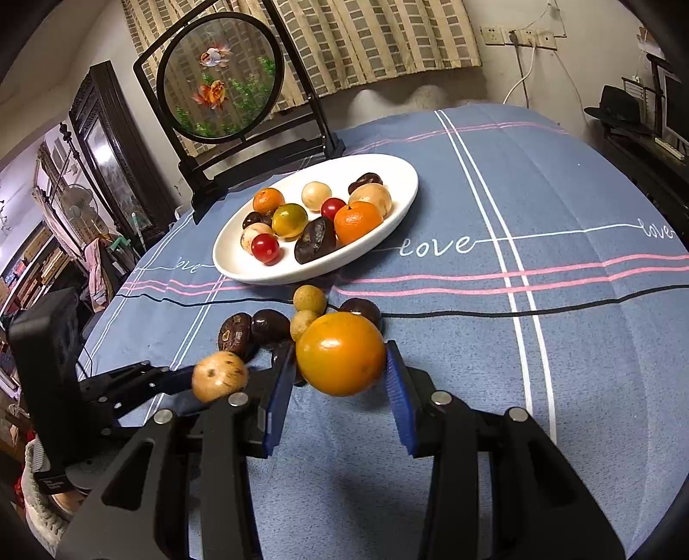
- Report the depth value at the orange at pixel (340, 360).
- I'd estimate 10.1 cm.
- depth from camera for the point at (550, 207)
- Roughly 18.3 cm from the viewpoint.
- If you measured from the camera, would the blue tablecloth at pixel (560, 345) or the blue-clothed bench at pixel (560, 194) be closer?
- the blue tablecloth
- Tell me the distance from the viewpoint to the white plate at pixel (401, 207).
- Approximately 22.0 cm.
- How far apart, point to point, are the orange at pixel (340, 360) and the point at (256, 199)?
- Roughly 31.1 cm.
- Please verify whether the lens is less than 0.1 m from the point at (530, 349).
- no
